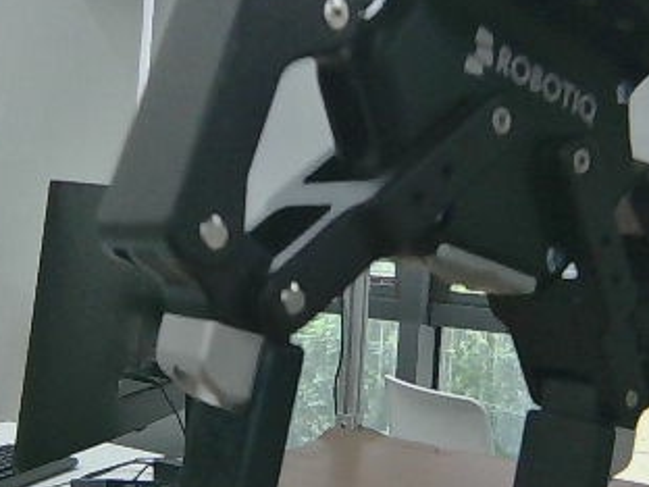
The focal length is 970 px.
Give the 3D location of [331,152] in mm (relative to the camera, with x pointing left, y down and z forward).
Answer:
(-2, -19, 203)

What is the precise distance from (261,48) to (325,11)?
0.63 inches

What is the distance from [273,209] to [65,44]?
2.637 metres

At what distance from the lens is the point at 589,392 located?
23.6 cm

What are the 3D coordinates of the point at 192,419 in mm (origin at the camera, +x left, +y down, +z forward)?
(26, 34, 187)

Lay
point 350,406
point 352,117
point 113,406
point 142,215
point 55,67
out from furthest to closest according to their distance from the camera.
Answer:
point 55,67 → point 350,406 → point 113,406 → point 352,117 → point 142,215

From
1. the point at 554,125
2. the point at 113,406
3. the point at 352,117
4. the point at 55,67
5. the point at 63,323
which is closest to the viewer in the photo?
the point at 352,117

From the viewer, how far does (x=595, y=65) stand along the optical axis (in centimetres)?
21.5

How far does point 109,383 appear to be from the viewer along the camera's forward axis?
3.929ft

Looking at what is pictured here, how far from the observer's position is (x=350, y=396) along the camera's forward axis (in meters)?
1.467

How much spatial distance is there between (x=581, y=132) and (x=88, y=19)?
271.8 centimetres

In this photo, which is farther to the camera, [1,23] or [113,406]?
[1,23]

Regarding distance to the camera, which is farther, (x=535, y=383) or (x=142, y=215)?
(x=535, y=383)

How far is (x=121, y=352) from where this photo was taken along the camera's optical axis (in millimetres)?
1216

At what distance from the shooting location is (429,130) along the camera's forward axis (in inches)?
7.43

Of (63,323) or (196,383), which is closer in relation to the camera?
(196,383)

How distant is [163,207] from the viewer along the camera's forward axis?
0.514 ft

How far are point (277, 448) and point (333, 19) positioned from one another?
8.0 cm

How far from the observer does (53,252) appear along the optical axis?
40.94 inches

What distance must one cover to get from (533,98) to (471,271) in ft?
0.128

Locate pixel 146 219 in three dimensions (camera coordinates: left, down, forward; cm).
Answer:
(2.9, -0.4, 15.9)

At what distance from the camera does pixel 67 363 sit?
109.9 centimetres

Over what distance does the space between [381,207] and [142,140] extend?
46 millimetres
